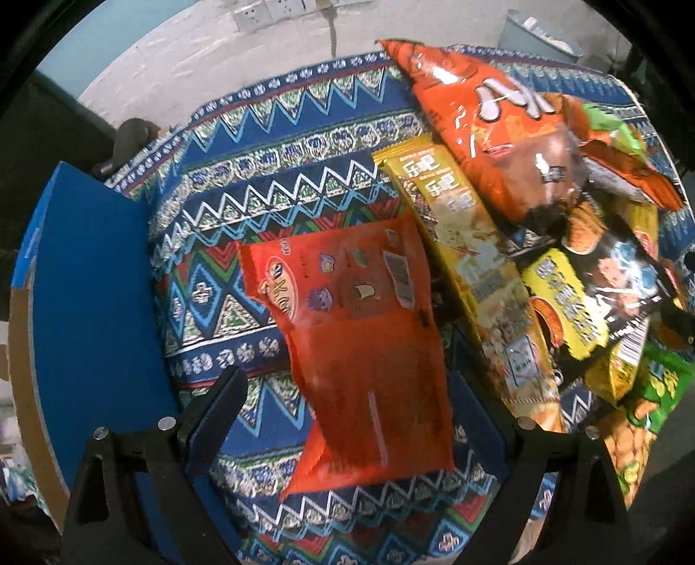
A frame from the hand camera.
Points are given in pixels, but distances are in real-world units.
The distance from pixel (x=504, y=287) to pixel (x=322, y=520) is 18 centimeters.
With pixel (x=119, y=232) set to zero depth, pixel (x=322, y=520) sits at -3 centimeters.
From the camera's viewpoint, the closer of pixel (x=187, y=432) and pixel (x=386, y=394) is pixel (x=187, y=432).
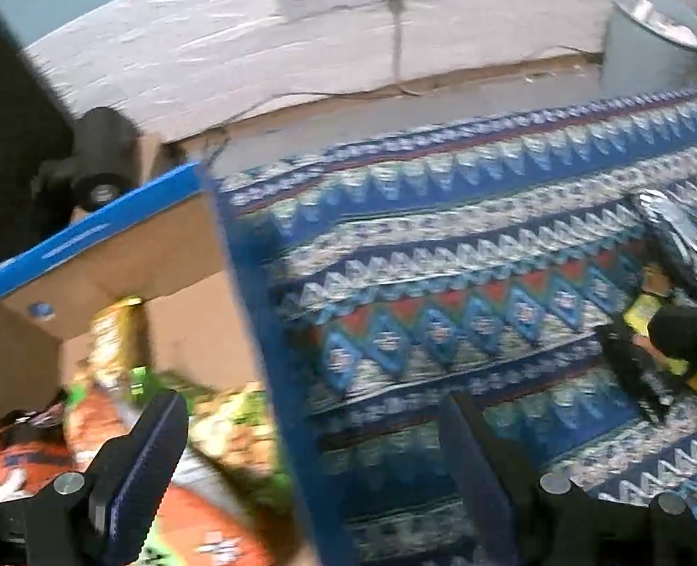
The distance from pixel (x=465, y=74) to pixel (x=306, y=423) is 91 centimeters.
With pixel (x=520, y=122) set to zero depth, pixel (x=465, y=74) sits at 56 centimeters.
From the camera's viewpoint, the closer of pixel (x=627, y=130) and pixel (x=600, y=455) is pixel (x=600, y=455).
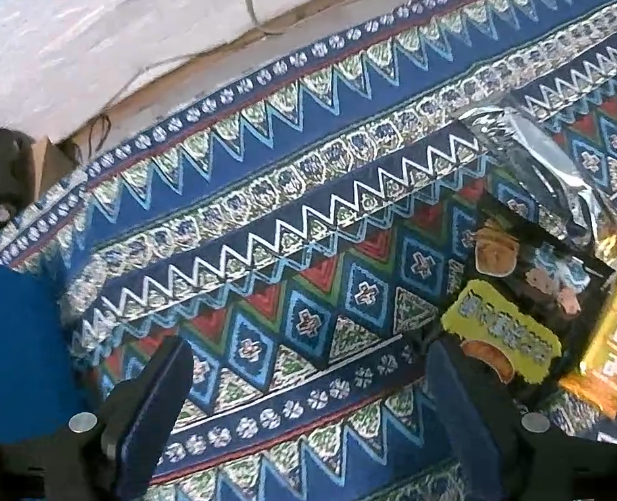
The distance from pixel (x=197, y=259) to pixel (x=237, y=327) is 5 centimeters.
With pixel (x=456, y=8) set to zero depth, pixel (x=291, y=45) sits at 53 centimeters.
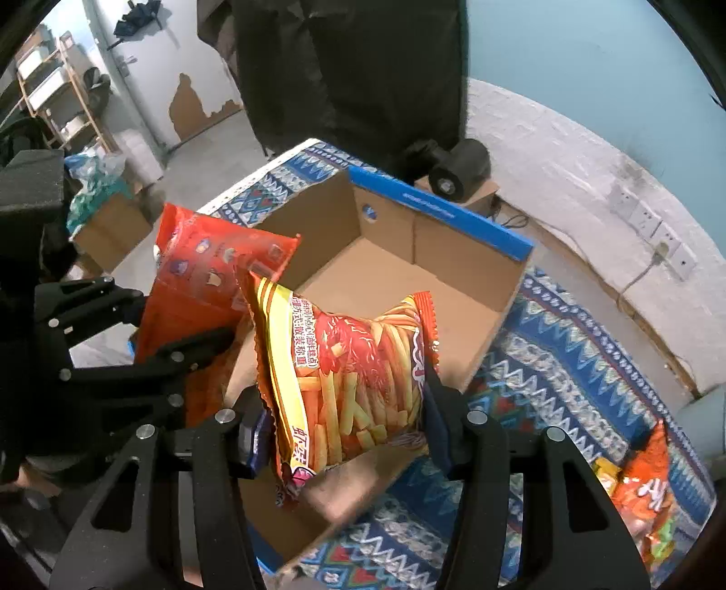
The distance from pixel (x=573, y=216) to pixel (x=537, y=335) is 64 centimeters.
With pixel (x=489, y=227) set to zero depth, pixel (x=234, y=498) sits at -17 centimeters.
